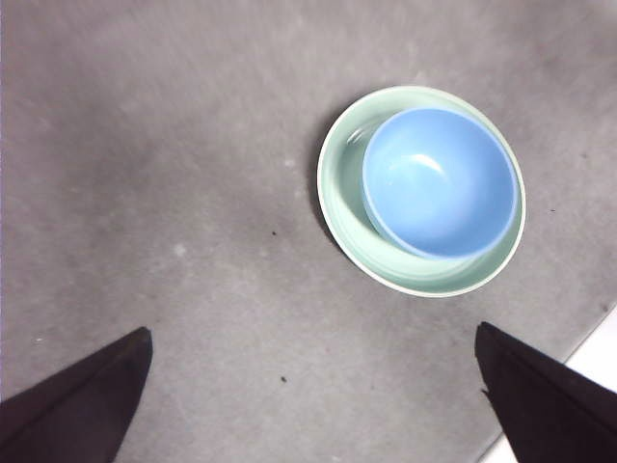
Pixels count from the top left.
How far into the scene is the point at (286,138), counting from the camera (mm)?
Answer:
Somewhere near 415mm.
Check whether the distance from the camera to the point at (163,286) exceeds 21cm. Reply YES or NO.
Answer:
YES.
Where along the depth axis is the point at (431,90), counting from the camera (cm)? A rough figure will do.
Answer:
43cm, roughly.
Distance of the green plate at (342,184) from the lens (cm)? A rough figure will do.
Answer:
About 41cm.
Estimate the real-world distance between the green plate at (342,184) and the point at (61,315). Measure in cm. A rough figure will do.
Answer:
About 26cm apart.
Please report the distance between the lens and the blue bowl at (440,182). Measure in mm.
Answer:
I'd say 427mm.
